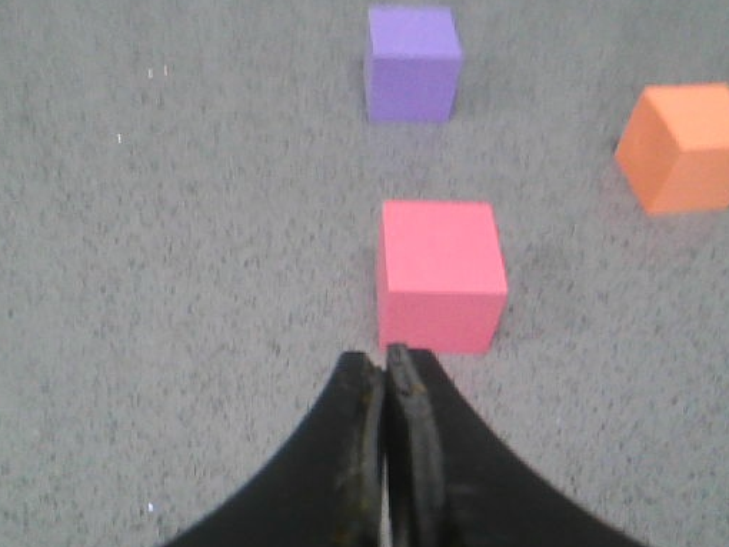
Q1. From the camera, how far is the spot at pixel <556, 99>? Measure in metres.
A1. Approximately 0.542 metres.

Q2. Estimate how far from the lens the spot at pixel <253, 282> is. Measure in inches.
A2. Approximately 16.3 inches.

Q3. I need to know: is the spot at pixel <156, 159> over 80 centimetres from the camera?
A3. No.

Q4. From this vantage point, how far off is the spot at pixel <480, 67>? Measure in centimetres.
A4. Approximately 56.1 centimetres.

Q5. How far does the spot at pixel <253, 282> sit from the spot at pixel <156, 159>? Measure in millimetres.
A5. Approximately 125 millimetres.

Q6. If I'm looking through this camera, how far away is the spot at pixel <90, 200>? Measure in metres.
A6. Approximately 0.447 metres.

